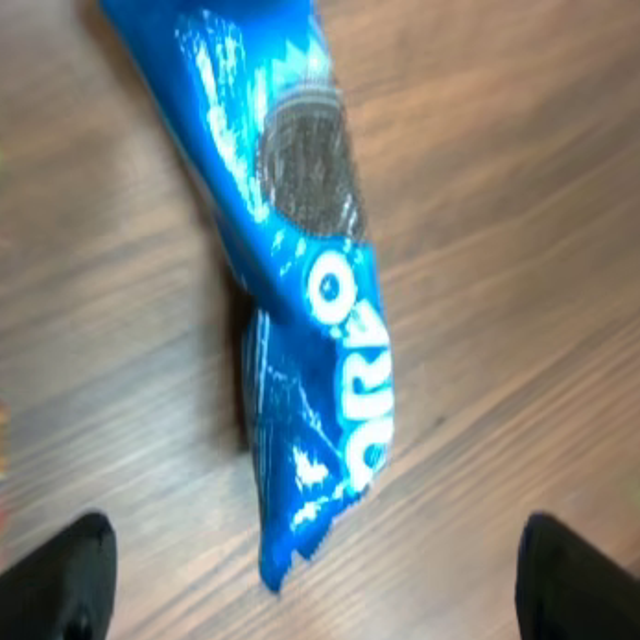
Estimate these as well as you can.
Gripper needs to go left or right to reach the blue Oreo pack?
Left

What distance is the blue Oreo pack from the camera at? No need to be exact.
13 centimeters

Vertically, in the tool's frame, how far is it from the tool tip's line to the blue Oreo pack? No need to be exact.
Up: 7 centimeters

